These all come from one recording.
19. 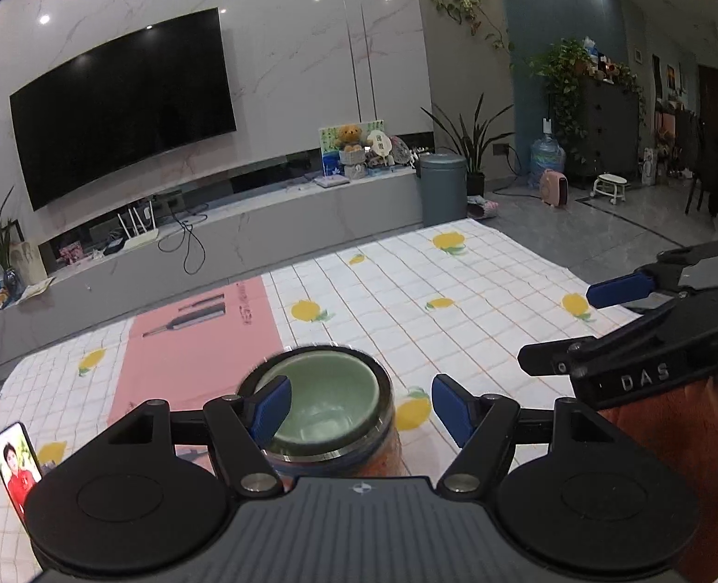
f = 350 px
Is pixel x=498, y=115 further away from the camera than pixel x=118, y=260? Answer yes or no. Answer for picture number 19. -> yes
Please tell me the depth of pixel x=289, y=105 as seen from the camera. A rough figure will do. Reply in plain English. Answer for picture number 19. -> Depth: 1.6 meters.
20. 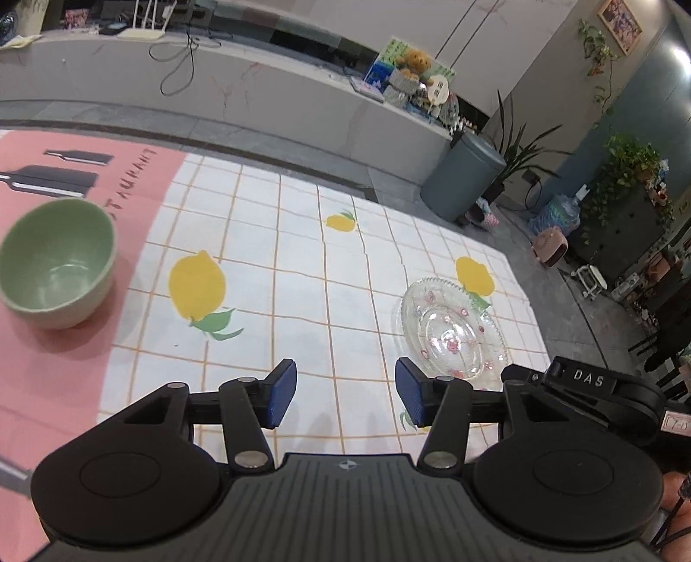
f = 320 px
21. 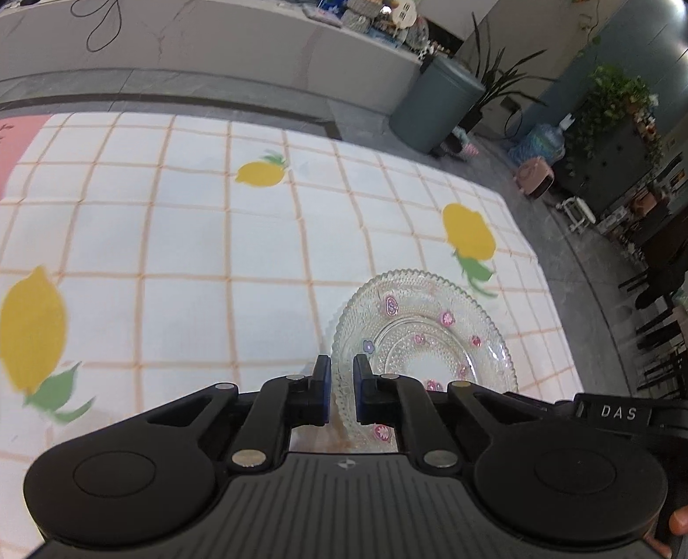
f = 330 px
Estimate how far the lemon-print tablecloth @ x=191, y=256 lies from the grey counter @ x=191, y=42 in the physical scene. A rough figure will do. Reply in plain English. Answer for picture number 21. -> About 1.1 meters.
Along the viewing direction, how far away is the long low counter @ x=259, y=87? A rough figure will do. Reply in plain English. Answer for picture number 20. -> Looks like 1.0 meters.
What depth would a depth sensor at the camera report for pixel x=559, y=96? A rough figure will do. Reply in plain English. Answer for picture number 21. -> Its depth is about 1.5 meters.
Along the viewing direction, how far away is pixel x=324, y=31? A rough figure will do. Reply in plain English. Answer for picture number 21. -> Pixel x=324, y=31 sits about 0.9 meters away.
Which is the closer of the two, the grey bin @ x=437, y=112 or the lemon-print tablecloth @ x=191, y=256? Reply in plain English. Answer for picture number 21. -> The lemon-print tablecloth is closer to the camera.
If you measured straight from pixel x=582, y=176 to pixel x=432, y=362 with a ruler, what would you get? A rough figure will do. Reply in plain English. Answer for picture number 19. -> Estimated: 2.6 meters.
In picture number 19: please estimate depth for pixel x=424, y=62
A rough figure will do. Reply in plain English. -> Maybe 1.7 meters.
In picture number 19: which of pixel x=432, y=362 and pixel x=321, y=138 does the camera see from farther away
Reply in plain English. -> That would be pixel x=321, y=138.
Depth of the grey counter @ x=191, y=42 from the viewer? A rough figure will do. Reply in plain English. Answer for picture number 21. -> Roughly 0.8 meters.
